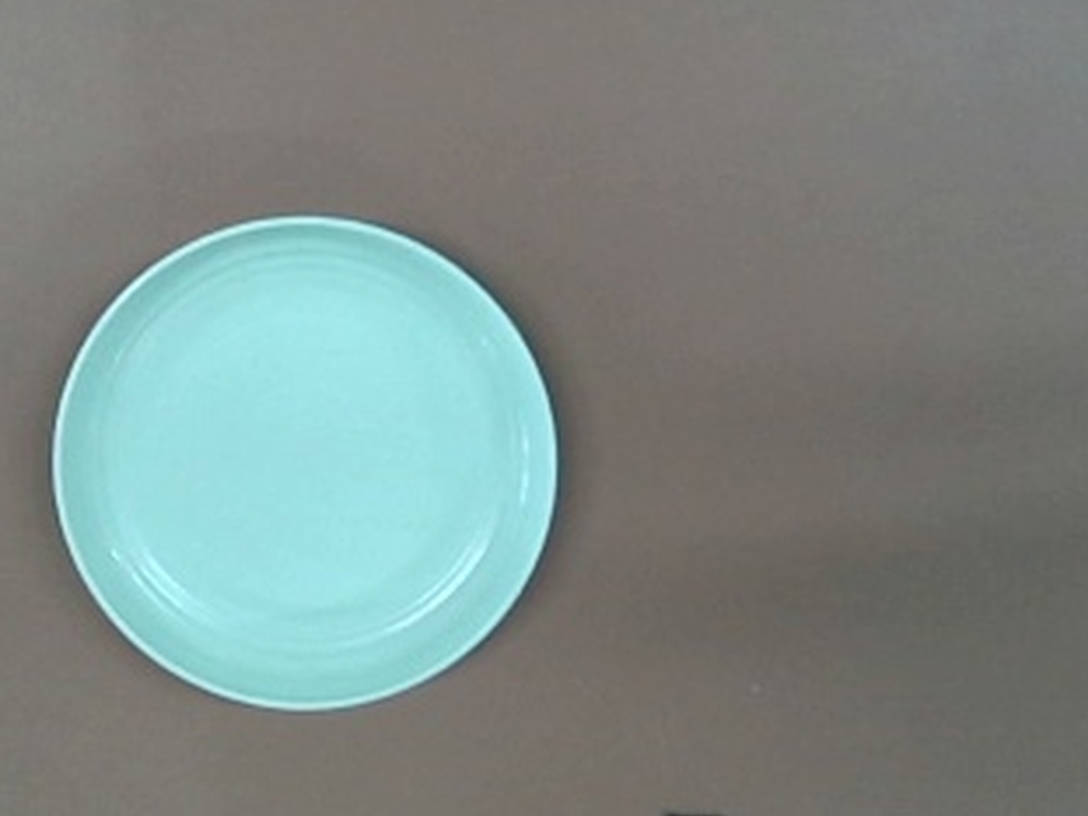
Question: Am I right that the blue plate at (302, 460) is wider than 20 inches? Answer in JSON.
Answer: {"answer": false}

